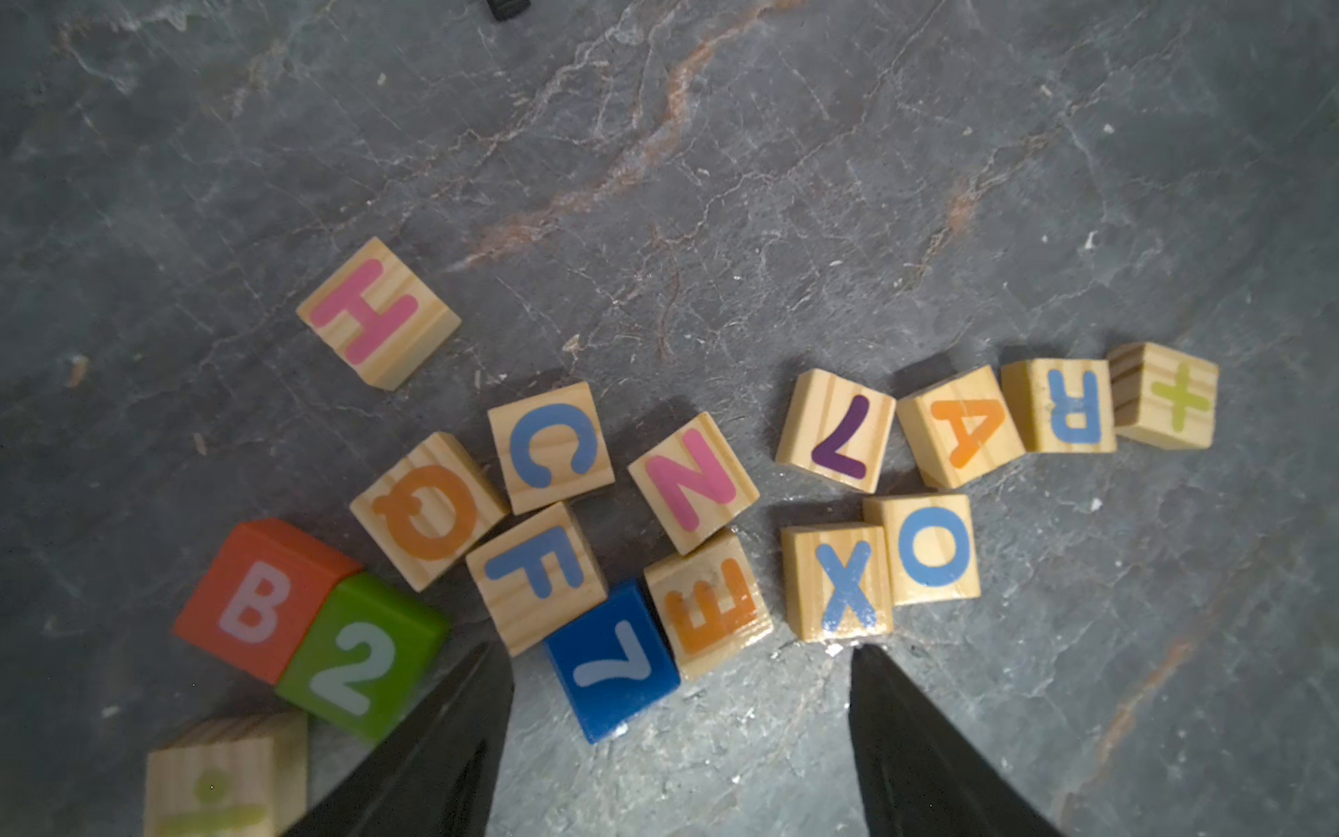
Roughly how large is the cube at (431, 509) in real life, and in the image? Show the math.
True size ~ 3.0 cm
Edges: (396, 465), (465, 552)
Size in the image = sqrt((465 - 396)**2 + (552 - 465)**2) = 111 px
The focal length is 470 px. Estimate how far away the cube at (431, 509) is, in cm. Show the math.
Depth = focal length * true size / size in the image = 470 * 3.0 / 111 = 12.7 cm
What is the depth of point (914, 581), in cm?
14.4
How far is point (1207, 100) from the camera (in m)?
0.199
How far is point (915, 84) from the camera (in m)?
0.182
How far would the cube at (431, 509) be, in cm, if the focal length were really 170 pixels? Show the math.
Depth = focal length * true size / size in the image = 170 * 3.0 / 111 = 4.6 cm
